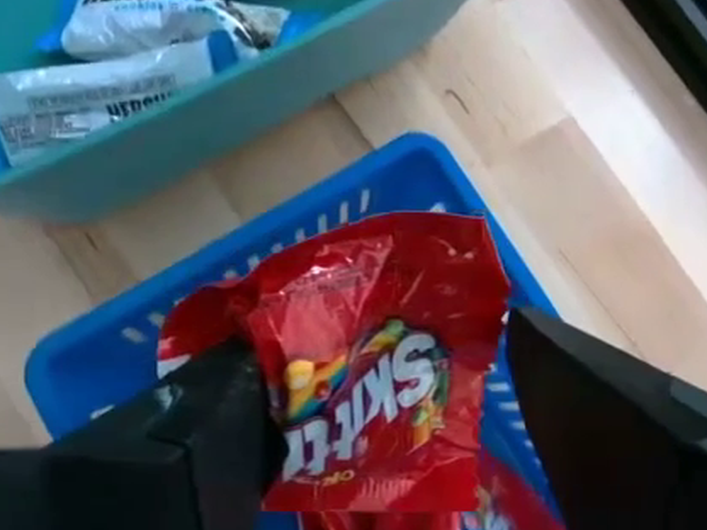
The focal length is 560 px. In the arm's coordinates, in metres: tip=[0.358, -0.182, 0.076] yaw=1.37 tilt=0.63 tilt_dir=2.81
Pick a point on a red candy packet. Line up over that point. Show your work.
Red candy packet: at (371, 367)
Where the gripper would land: (413, 339)
Error right in the picture ≈ -0.010 m
Error up in the picture ≈ -0.006 m
Picture right, in the arm's axes = (cos(yaw), sin(yaw)) = (cos(1.37), sin(1.37)) = (0.199, 0.980)
Picture up, in the arm's axes = (-sin(yaw), cos(yaw)) = (-0.980, 0.199)
Move = error right * picture right + error up * picture up = -0.010 * (0.199, 0.980) + (-0.006) * (-0.980, 0.199) = (0.004, -0.011) m
Goal = tip + move = (0.358, -0.182) + (0.004, -0.011) = (0.362, -0.193) m
Length of the move = sqrt(0.004^2 + (-0.011)^2) = 0.012 m
Lined up already (within 0.02 m)? 0.012 < 0.02, so yes
